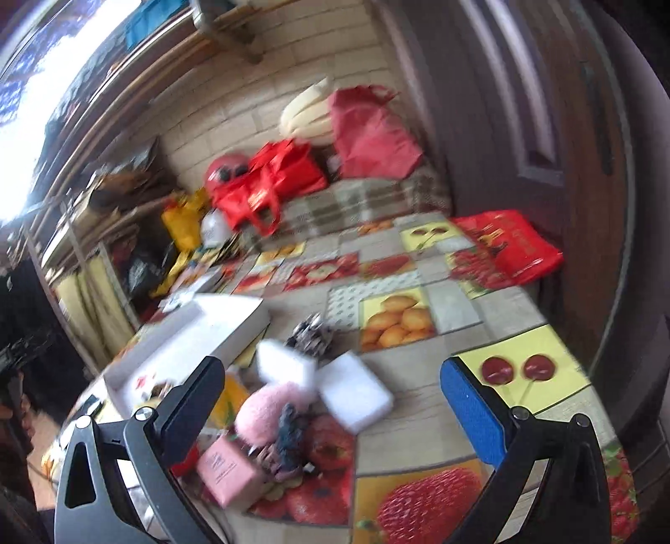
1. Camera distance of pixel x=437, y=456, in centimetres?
Depth: 16.2 centimetres.
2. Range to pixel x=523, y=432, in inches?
I'd say 2.0 inches.
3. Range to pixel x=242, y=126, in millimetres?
I'd estimate 1007 millimetres.
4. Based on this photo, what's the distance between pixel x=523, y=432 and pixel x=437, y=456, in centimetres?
Straight line: 14.9 centimetres.
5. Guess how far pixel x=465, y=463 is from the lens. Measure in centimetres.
Pixel x=465, y=463 sits about 14.5 centimetres away.
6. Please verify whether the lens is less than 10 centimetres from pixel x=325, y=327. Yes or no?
No.
